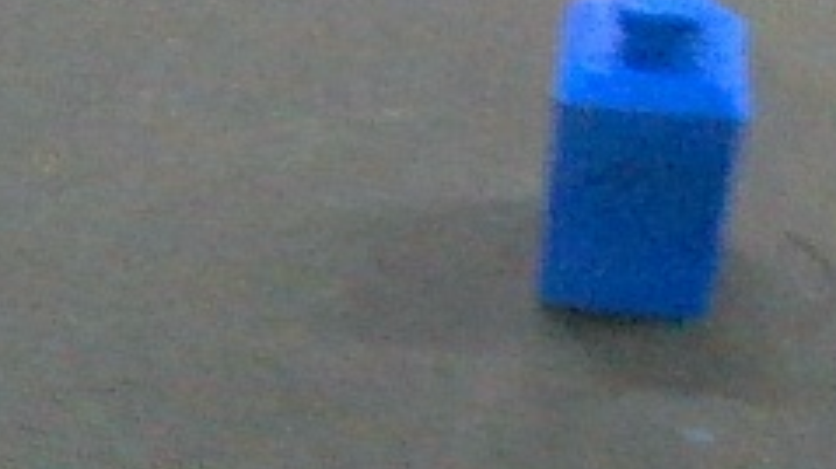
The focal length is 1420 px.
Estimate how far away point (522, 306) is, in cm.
38.8
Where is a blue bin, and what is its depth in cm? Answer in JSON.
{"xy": [655, 64], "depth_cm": 34.5}
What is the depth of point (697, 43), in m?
0.348
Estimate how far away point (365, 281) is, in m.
0.393
